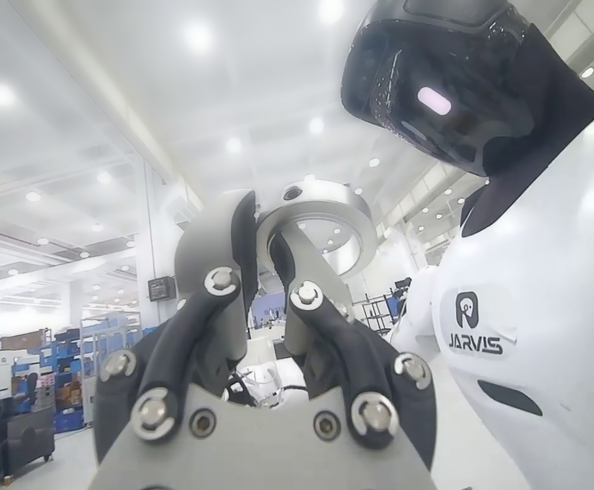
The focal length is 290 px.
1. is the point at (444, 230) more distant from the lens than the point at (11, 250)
yes
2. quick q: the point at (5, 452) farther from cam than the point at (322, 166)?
no
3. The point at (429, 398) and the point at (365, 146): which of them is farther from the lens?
It would be the point at (365, 146).
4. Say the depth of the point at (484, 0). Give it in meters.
About 0.28 m.
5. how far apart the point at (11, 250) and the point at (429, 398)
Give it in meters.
Around 9.08 m.
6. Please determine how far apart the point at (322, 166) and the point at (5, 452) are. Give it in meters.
I get 7.45 m.
